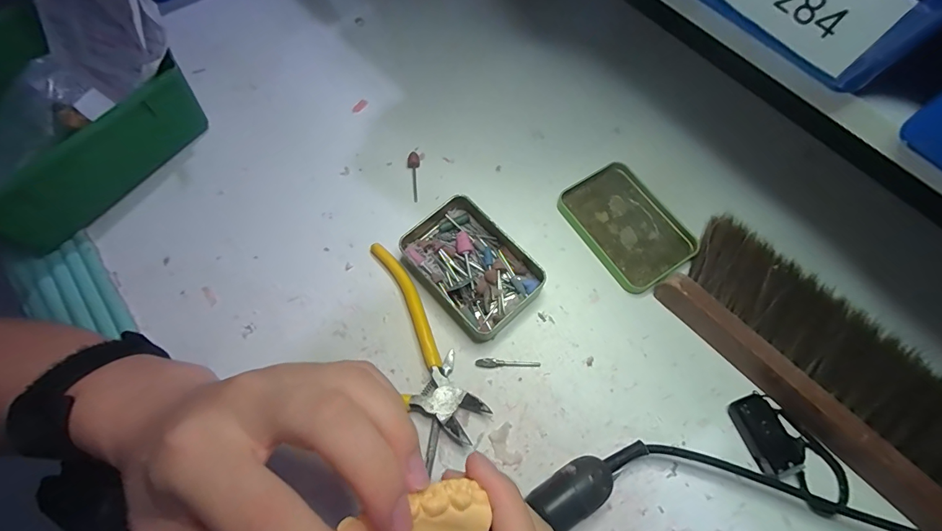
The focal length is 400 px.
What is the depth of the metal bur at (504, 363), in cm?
27.9
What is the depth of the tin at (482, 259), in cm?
29.6
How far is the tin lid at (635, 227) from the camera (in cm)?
31.8
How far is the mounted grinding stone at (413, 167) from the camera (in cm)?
33.2
